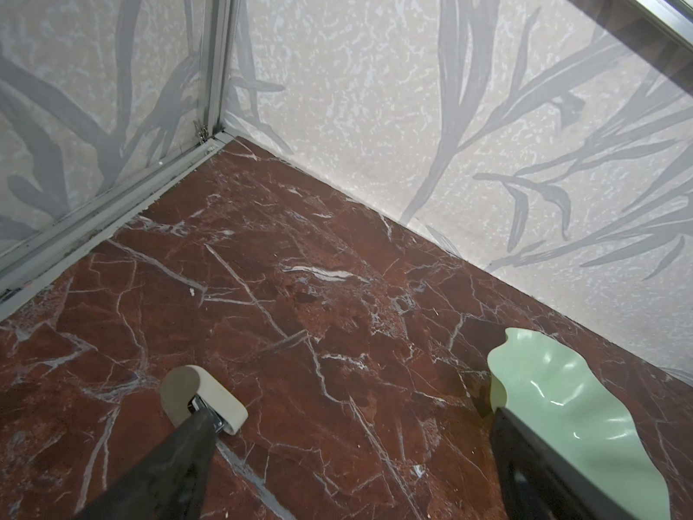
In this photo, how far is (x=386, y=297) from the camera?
0.413 meters

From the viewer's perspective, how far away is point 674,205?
459mm

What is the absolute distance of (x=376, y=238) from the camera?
1.591 ft

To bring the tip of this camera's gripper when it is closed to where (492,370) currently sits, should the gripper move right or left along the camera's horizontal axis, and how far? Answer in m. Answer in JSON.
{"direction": "right", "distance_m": 0.164}

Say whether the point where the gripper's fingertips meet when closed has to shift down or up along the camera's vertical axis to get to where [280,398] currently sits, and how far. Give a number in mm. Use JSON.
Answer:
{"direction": "down", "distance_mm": 71}

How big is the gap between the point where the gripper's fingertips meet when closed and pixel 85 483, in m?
0.218

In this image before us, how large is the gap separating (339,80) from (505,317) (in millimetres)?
459

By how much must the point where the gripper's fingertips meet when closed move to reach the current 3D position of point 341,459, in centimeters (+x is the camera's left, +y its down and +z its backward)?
(0.5, 11.8, -17.0)

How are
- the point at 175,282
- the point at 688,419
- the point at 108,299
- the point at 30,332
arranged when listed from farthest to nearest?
1. the point at 688,419
2. the point at 175,282
3. the point at 108,299
4. the point at 30,332

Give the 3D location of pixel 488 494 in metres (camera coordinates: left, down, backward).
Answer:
(-0.148, 0.228, -0.301)

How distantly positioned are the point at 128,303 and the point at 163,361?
0.063m

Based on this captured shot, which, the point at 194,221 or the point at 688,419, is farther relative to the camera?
the point at 688,419

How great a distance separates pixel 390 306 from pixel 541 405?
243 millimetres

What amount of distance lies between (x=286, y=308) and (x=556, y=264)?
535 millimetres

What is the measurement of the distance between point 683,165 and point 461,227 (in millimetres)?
319

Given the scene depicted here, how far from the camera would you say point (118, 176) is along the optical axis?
39.8 cm

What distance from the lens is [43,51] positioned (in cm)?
25.8

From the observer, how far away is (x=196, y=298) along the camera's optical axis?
0.989 ft

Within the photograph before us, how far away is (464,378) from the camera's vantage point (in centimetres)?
38.0

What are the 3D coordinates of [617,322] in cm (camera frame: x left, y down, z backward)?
(-58.0, 12.4, -61.1)

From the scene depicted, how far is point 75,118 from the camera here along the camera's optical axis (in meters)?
0.311

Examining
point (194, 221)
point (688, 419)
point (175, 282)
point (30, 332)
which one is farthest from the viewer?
point (688, 419)

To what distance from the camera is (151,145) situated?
43.6 centimetres

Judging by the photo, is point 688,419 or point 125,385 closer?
point 125,385

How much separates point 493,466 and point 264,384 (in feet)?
0.871

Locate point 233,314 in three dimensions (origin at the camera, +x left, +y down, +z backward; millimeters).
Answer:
(117, 53, -306)
